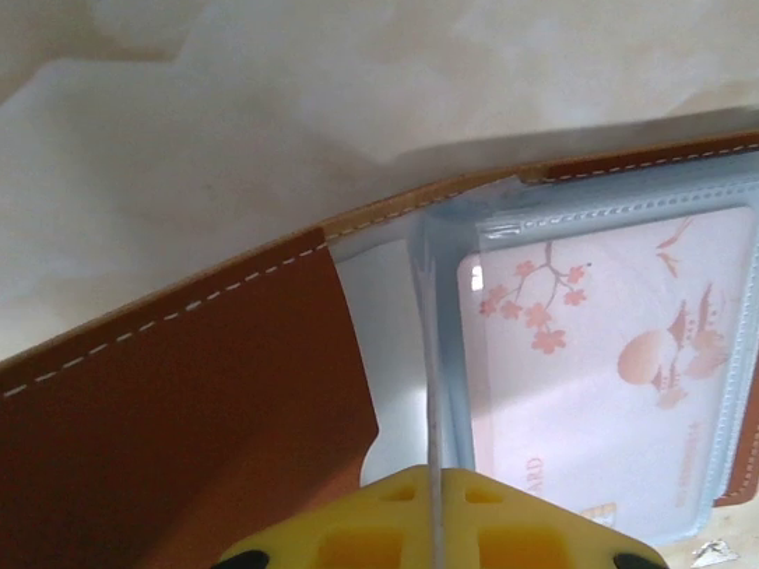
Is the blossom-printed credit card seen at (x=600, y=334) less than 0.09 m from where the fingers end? Yes.
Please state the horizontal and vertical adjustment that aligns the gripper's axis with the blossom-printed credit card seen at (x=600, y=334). 0.029 m to the right, 0.020 m up.
